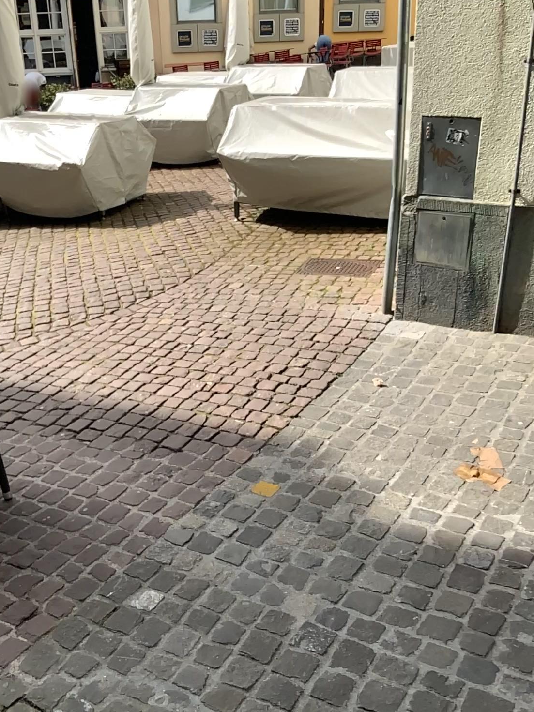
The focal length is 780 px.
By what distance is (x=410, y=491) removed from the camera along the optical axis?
2.90m

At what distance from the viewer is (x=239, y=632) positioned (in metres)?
2.22

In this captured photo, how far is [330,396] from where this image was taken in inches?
145

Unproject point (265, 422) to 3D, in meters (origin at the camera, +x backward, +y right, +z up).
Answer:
(-3.49, -0.01, -0.30)

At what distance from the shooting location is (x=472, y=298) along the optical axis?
415 cm

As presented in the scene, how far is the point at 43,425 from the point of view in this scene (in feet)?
11.6

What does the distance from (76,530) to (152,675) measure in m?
0.81

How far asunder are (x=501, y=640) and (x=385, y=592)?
1.18 feet

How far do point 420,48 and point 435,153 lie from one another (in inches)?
20.0

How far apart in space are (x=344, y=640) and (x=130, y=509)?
3.38 ft

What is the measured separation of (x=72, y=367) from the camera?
415 centimetres

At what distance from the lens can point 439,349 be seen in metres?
4.10

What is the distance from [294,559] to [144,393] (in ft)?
5.06

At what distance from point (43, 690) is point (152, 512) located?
2.92ft

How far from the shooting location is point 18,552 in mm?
2629

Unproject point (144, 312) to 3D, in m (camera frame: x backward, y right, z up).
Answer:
(-4.89, -0.77, 0.27)

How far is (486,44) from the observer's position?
3692 millimetres

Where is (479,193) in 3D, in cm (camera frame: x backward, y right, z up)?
(-393, 106, 81)
